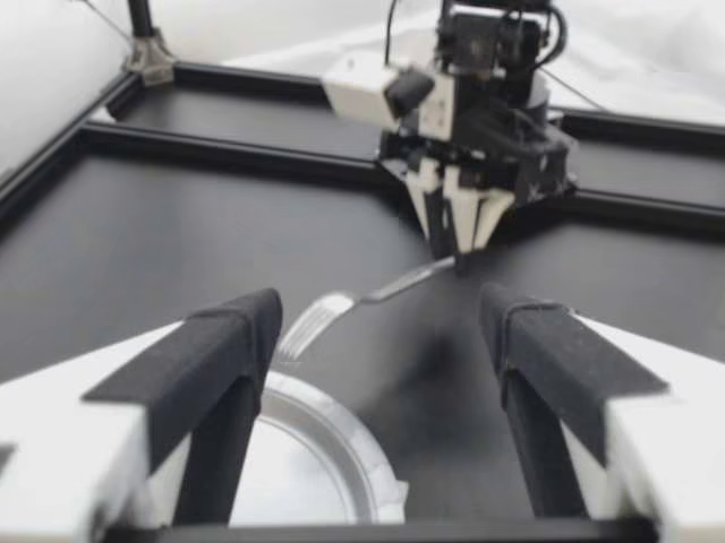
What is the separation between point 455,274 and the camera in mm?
595

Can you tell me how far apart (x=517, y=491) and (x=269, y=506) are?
0.151 metres

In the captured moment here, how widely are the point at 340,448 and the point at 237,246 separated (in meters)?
0.231

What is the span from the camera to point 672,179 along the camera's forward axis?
2.354ft

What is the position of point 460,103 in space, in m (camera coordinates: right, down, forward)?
(0.049, -0.107, 0.469)

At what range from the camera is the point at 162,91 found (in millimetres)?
843

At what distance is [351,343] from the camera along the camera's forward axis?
53.7 centimetres

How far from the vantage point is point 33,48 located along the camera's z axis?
0.739m

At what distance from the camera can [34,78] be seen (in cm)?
74.3

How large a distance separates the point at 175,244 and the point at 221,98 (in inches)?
10.80

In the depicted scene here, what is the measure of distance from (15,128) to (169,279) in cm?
28.3

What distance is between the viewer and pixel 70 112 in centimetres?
78.6

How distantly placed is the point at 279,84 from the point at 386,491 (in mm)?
551

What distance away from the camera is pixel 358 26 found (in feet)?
3.221

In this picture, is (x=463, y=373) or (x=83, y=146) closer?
(x=463, y=373)

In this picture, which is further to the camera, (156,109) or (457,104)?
(156,109)

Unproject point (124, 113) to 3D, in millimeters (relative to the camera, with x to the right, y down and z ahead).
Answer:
(-292, -172, 807)

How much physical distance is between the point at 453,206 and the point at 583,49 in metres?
0.518

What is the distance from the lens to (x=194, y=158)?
0.729 metres

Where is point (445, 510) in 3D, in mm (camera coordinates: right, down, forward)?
(37, 147, 436)

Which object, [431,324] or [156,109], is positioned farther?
[156,109]
